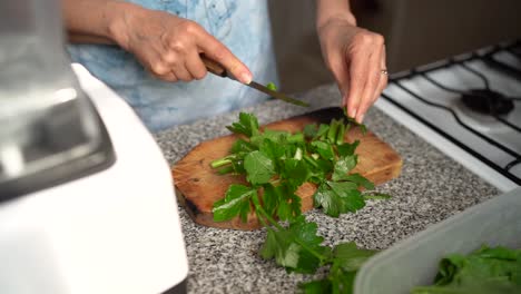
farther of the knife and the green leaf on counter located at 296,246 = the knife
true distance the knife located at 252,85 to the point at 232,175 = 4.7 inches
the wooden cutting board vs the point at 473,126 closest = the wooden cutting board
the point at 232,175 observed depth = 40.7 inches
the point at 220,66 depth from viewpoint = 41.6 inches
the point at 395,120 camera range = 47.2 inches
